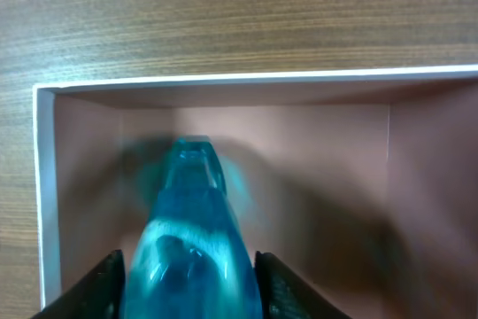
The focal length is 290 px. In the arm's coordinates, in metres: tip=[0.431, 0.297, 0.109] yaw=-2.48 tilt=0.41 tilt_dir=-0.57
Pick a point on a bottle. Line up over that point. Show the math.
Bottle: pixel (191, 280)
Where the gripper would land: (196, 264)
Gap right in the picture ~ 0.005 m
Gap up in the picture ~ 0.009 m, after correcting for the viewing angle (in raw pixels, the point is below the landing spot)
Picture right, in the arm's axes = (cos(yaw), sin(yaw)) = (cos(-2.48), sin(-2.48)) = (-0.789, -0.614)
Picture up, in the arm's axes = (-sin(yaw), cos(yaw)) = (0.614, -0.789)
Move = gap right * picture right + gap up * picture up = 0.005 * (-0.789, -0.614) + 0.009 * (0.614, -0.789) = (0.002, -0.010) m
New position = tip + move = (0.431, 0.297) + (0.002, -0.010) = (0.433, 0.287) m
Distance to move = sqrt(0.002**2 + (-0.010)**2) = 0.010 m
Lined up already (within 0.02 m)? 0.010 < 0.02, so yes
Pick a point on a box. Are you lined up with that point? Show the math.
Box: pixel (348, 145)
Where the gripper would land: (196, 264)
Gap right in the picture ~ 0.088 m
Gap up in the picture ~ 0.039 m
Picture right, in the arm's axes = (cos(yaw), sin(yaw)) = (cos(-2.48), sin(-2.48)) = (-0.789, -0.614)
Picture up, in the arm's axes = (-sin(yaw), cos(yaw)) = (0.614, -0.789)
Move = gap right * picture right + gap up * picture up = 0.088 * (-0.789, -0.614) + 0.039 * (0.614, -0.789) = (-0.045, -0.085) m
New position = tip + move = (0.431, 0.297) + (-0.045, -0.085) = (0.386, 0.212) m
Distance to move = sqrt((-0.045)**2 + (-0.085)**2) = 0.096 m
Lined up (within 0.02 m)? 0.096 >= 0.02, so no
